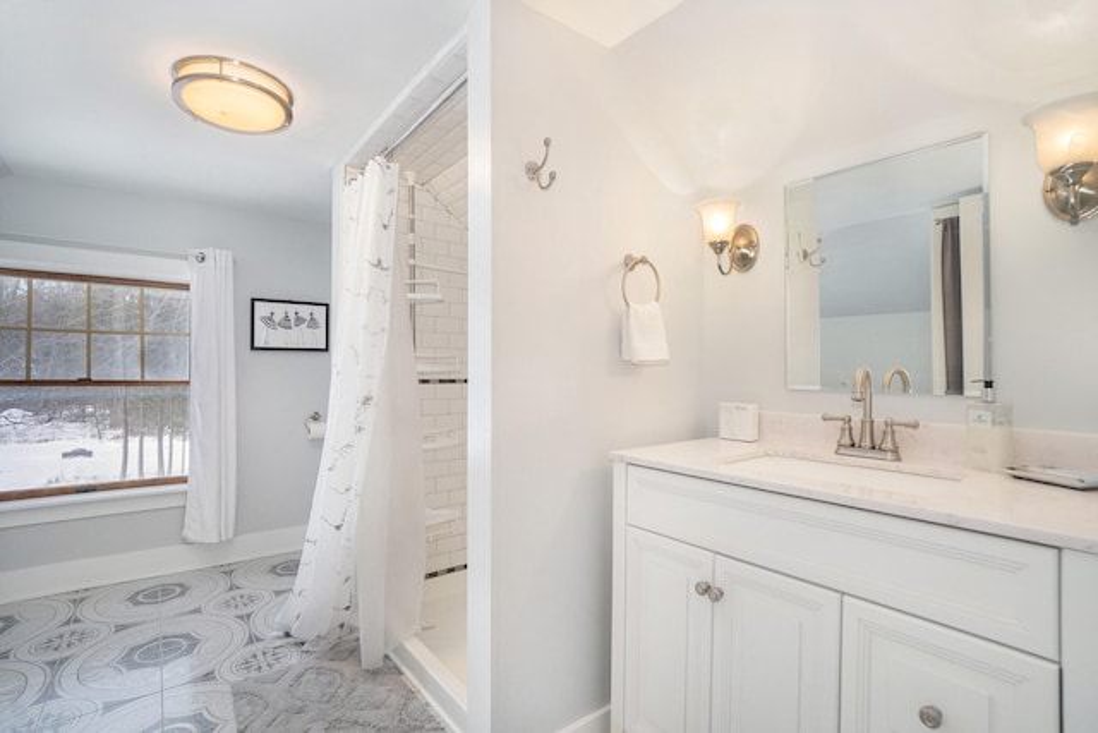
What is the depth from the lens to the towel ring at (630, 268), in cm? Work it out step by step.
Edges: (628, 253), (628, 305)
Real span across the line of sight ≈ 18.4 cm
Apparent span = 305 − 253 = 52 px
Focal length ≈ 500 px
Depth = focal length × real span / apparent span = 500 × 18.4 / 52 = 176.9 cm
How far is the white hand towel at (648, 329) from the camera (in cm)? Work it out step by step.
Edges: (645, 302), (645, 364)
Real span across the line of sight ≈ 21.4 cm
Apparent span = 364 − 302 = 62 px
Depth = focal length × real span / apparent span = 500 × 21.4 / 62 = 172.6 cm
